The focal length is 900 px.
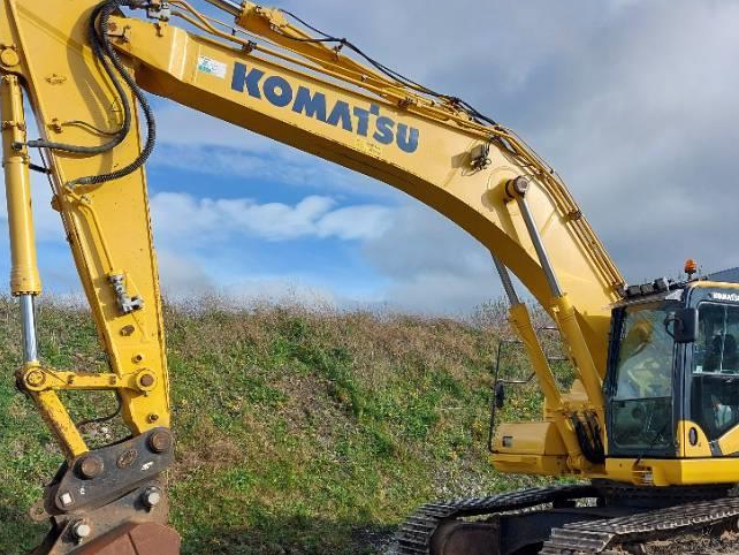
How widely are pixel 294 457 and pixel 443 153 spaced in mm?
6864

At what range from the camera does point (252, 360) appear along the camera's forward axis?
15.1 metres

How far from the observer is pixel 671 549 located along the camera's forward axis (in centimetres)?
690

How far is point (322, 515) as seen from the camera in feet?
38.6

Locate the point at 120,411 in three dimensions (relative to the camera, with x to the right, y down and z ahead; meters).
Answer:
(-1.54, 0.84, 5.67)

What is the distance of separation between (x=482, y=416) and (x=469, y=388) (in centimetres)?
85

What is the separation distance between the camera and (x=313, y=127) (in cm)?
662

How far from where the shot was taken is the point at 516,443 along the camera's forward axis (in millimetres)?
8163

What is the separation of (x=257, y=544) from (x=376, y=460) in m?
3.14

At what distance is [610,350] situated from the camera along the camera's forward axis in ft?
24.5

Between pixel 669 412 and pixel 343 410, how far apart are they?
8234mm

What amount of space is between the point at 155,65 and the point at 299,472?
7643mm

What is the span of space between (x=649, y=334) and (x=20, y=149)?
16.0 ft

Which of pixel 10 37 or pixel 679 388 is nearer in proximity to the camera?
pixel 10 37

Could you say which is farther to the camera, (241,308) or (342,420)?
(241,308)

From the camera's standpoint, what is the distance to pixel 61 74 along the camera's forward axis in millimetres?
5815

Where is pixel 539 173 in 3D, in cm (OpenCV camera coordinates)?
(146, -89, 768)

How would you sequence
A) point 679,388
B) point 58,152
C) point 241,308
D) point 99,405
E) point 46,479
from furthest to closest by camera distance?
point 241,308, point 99,405, point 46,479, point 679,388, point 58,152

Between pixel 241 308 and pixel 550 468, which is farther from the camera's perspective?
pixel 241 308

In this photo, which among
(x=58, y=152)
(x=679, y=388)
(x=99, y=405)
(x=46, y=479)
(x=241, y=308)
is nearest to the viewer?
(x=58, y=152)

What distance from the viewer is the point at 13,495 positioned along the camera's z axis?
10.7m

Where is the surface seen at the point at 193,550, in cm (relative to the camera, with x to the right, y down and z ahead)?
(-204, 319, 1048)

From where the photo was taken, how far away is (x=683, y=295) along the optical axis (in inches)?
280
